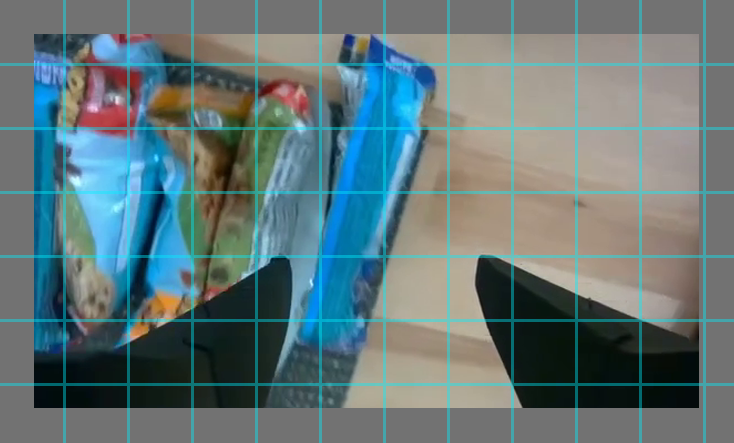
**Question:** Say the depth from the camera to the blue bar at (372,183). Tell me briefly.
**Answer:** The blue bar at (372,183) sits about 137 mm away.

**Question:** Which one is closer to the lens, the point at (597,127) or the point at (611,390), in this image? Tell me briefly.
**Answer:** The point at (611,390) is nearer the lens.

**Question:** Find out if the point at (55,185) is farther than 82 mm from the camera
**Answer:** yes

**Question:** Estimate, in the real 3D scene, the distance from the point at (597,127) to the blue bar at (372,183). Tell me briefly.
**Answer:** Looks like 106 mm.

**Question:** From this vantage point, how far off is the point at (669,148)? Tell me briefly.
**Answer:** Estimated at 163 mm.

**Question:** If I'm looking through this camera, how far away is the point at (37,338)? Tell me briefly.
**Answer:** The point at (37,338) sits about 152 mm away.

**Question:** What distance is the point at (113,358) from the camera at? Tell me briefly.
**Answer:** About 37 mm.

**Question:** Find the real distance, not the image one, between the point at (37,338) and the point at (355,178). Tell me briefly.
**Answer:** Roughly 153 mm.

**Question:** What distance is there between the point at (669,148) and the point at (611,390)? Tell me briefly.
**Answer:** That's roughly 153 mm.

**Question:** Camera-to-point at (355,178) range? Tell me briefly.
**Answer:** Around 136 mm.

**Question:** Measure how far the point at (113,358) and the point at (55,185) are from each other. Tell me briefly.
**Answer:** roughly 136 mm

